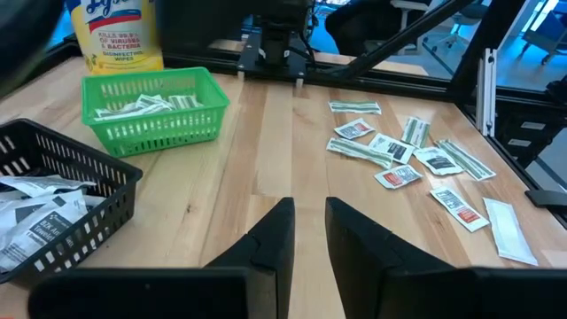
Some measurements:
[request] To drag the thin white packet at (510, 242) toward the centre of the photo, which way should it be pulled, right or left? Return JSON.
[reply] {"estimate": "left"}
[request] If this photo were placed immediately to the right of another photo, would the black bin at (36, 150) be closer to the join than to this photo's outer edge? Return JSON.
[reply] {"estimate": "yes"}
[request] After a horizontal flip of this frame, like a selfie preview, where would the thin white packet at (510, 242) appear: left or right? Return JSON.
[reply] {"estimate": "left"}
